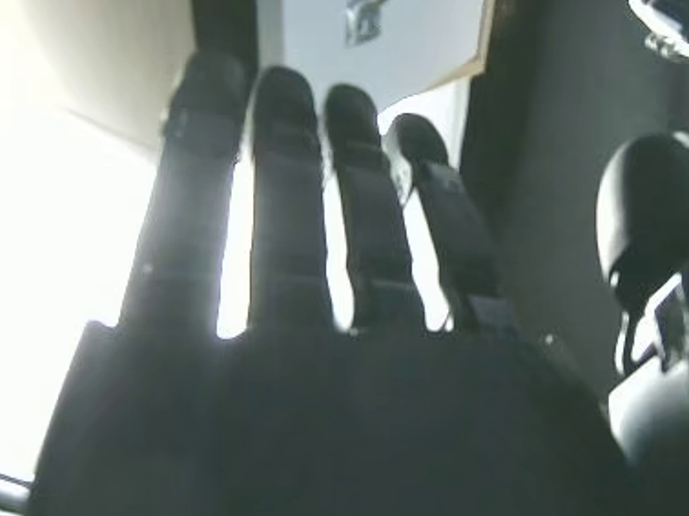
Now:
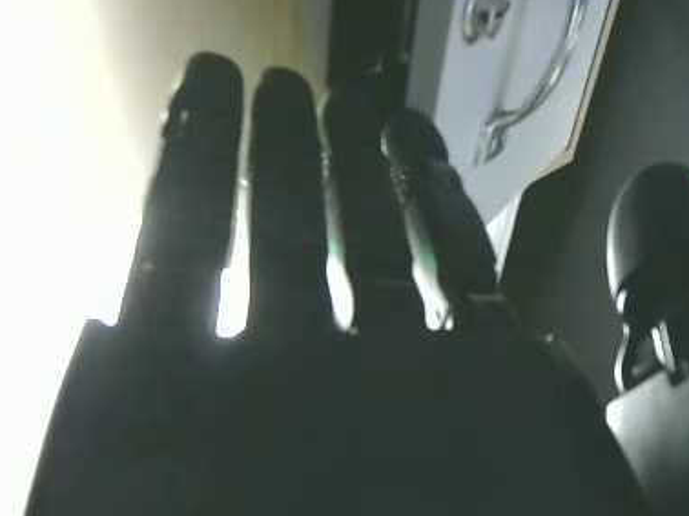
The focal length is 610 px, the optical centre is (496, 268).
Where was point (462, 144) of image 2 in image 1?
[325, 21]
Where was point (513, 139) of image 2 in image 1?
[392, 29]
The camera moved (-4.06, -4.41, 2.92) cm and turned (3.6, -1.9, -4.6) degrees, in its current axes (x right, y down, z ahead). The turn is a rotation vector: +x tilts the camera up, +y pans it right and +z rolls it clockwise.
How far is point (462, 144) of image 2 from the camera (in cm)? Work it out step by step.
Match in image 1: (325, 21)
Lens distortion: small
With the camera's turn undone = (325, 21) rotated by (-3.6, 1.9, 4.6) degrees = (368, 55)
Disparity in x = 368 − 462 = -94 px
Pixels from centre = 368 − 496 = -128 px
Depth = (focal length × move right − pixels from centre × move ahead) / disparity = (610 × (-4.06) − (-128) × 2.92) / (-94) = (-2476.6 − (-373.76)) / (-94) = -2102.84 / (-94) = 22.4 cm
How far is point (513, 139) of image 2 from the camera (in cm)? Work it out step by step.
Match in image 1: (392, 29)
Lens distortion: small
With the camera's turn undone = (392, 29) rotated by (-3.6, 1.9, 4.6) degrees = (432, 67)
Disparity in x = 432 − 513 = -81 px
Pixels from centre = 432 − 496 = -64 px
Depth = (focal length × move right − pixels from centre × move ahead) / disparity = (610 × (-4.06) − (-64) × 2.92) / (-81) = (-2476.6 − (-186.88)) / (-81) = -2289.72 / (-81) = 28.3 cm
